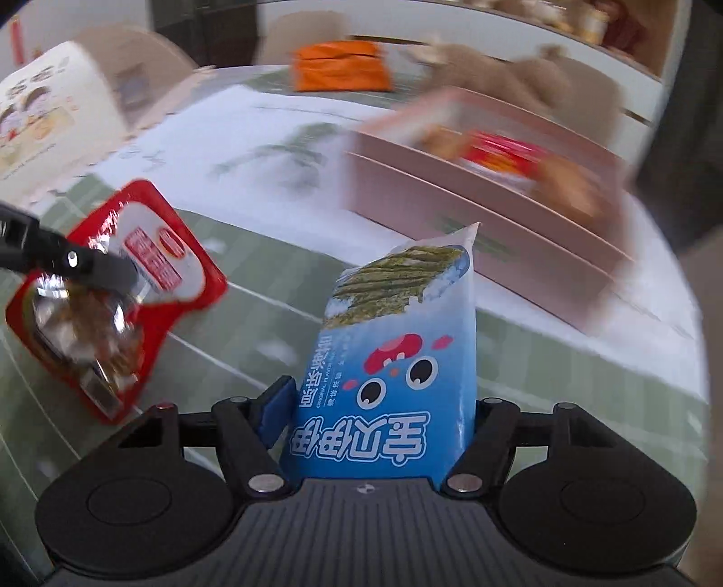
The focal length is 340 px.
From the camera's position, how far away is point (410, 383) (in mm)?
104

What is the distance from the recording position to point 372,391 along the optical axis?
0.109m

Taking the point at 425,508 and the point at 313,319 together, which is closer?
the point at 425,508

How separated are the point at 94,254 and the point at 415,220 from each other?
0.635ft

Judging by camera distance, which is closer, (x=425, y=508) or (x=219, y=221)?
(x=425, y=508)

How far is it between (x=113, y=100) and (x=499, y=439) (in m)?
0.609

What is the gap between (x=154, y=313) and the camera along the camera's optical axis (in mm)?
154

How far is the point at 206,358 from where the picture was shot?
176mm

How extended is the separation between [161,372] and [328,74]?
1.594 feet

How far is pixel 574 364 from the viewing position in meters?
0.182

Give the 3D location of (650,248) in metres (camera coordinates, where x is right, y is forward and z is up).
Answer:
(0.313, 0.267, 0.063)

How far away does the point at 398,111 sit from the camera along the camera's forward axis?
238 millimetres

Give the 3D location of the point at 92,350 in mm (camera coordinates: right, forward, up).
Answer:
(-128, 119, -21)

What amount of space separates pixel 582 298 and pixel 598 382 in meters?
0.055

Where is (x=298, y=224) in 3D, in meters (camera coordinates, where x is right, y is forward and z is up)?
(-0.050, 0.246, 0.062)

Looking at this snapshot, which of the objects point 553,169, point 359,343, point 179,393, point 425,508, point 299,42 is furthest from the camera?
point 299,42

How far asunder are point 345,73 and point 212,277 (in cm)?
42.9

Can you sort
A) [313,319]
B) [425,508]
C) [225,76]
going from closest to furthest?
[425,508] < [313,319] < [225,76]

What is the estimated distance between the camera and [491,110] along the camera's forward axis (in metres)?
0.300

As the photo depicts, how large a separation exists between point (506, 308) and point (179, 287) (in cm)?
19.8

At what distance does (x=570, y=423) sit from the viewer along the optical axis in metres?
0.074

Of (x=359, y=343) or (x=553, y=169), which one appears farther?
(x=553, y=169)

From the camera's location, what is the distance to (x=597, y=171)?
0.883 feet
